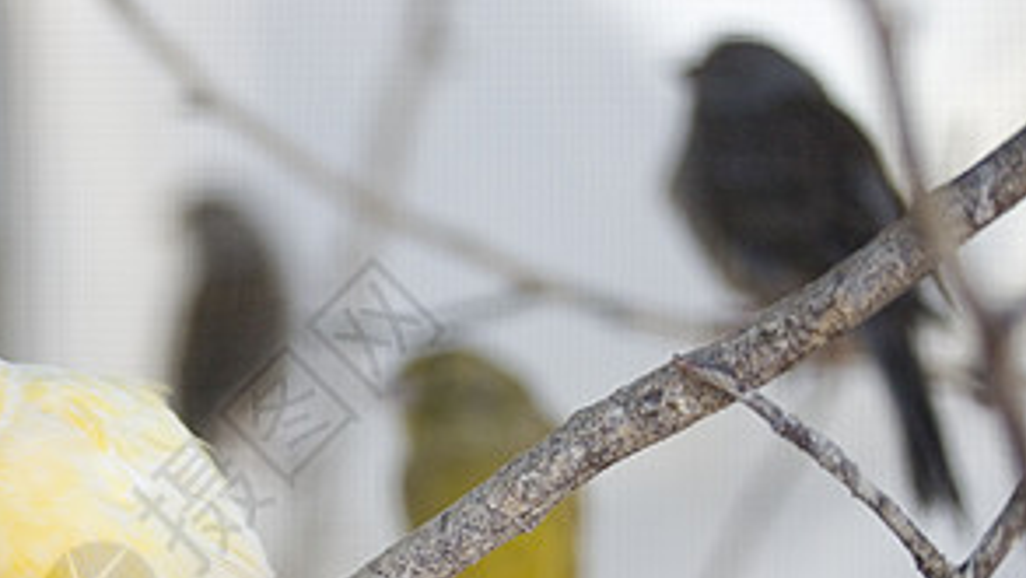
Behind the spot at column 152, row 495, at a greater camera distance, sits the green bird perched at column 460, row 460, by 223 mm.
In camera coordinates, the dark bird perched at column 800, row 215 has a depth of 605 mm.
The depth of the spot at column 726, row 180 is 649 mm.
